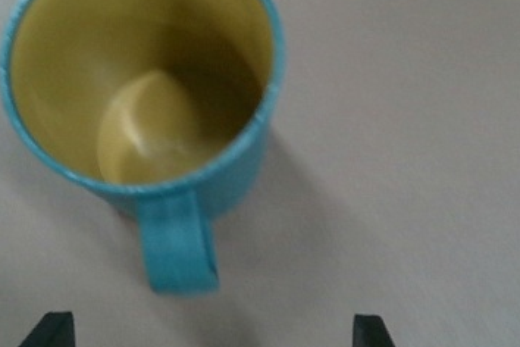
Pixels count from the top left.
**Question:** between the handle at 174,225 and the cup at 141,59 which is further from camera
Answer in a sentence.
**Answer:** Seen from the camera, of the handle at 174,225 and the cup at 141,59 the further one is the cup.

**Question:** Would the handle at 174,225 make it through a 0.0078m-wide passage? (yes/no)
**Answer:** No

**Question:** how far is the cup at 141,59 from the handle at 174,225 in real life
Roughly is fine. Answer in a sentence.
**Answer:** Measured in 3D, the distance from the handle at 174,225 to the cup at 141,59 is 11cm.

